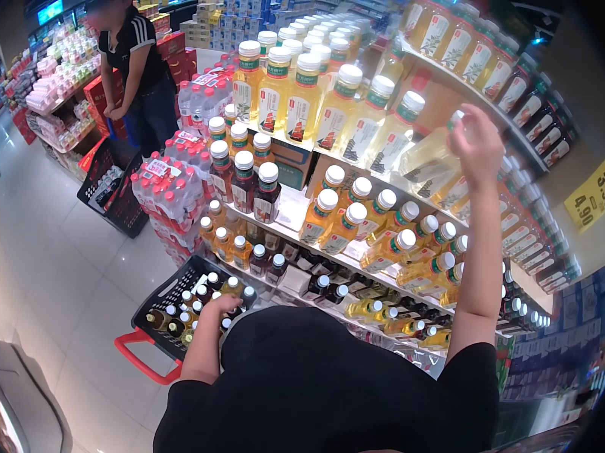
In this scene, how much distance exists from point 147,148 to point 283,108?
3.580 ft

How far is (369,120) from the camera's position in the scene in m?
0.392

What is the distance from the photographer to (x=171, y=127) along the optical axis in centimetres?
113.5

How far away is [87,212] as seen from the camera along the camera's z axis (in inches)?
46.21

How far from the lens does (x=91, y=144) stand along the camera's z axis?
142.9 centimetres

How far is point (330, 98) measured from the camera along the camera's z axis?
0.379 meters

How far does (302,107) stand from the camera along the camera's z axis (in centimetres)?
39.5

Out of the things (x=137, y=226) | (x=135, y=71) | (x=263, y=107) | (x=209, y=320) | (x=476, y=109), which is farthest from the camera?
(x=137, y=226)

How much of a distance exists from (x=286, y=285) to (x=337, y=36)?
3.053ft

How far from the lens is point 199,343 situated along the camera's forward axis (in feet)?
1.345

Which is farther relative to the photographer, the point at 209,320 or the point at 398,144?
the point at 209,320

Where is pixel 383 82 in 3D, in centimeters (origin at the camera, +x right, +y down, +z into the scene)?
(14.8, -25.4, 33.6)

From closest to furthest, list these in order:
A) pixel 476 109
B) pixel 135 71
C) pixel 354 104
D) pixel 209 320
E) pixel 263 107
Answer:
pixel 476 109, pixel 354 104, pixel 263 107, pixel 209 320, pixel 135 71

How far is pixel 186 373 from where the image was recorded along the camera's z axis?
344 millimetres

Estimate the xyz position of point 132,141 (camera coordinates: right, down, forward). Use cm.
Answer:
(-93.6, -48.5, 97.4)

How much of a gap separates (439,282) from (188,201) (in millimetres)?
822

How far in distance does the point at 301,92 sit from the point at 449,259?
18.89 inches

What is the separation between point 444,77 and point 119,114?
4.543 feet

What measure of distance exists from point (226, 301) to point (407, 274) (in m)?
0.515

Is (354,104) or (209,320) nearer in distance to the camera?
(354,104)

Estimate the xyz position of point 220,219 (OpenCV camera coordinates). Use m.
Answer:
(-0.313, -0.027, 0.857)

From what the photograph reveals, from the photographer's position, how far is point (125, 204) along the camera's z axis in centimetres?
111.3
